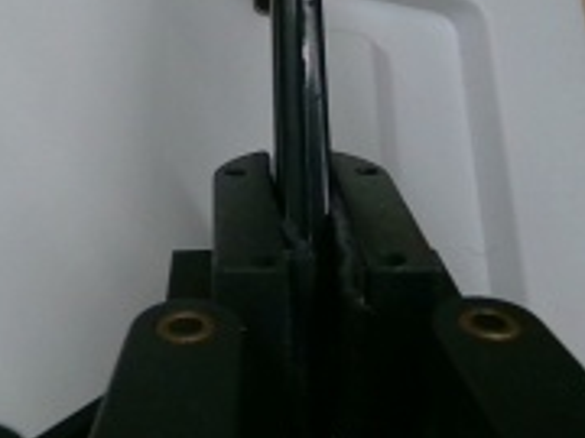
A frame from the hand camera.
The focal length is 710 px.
What's the depth to the thin black handle located at (297,30)? Measure in centimeters. Use a full sentence. Looking through the camera, the thin black handle located at (297,30) is about 10.0 centimetres away.
Measure the straight-line distance from pixel (24,335) to the white lid located at (37,98). Measure in centimeters. Use a full sentence. Going straight from pixel (24,335) to the white lid located at (37,98) covers 5.6 centimetres.
Say how far the thin black handle located at (297,30) is from pixel (323,293). Measure in centimeters. Use a full sentence. From the thin black handle located at (297,30) to pixel (323,293) it is 3.8 centimetres.
What is the depth value of the white lid located at (37,98)? Measure in centimeters. Use a full sentence. The distance between the lens and the white lid located at (37,98) is 16.5 centimetres.
What is the depth value of pixel (69,69)? Measure in centimeters. Use a full sentence. By my estimate, pixel (69,69) is 16.9 centimetres from the camera.
Range to pixel (53,85)? Measure in centimeters. Use a full sentence. The range from the camera to pixel (53,85) is 16.7 centimetres.
Where along the depth axis is pixel (323,293), counting from the camera? Measure in centimeters. Use a full sentence. From the viewpoint of this photo, pixel (323,293) is 9.3 centimetres away.
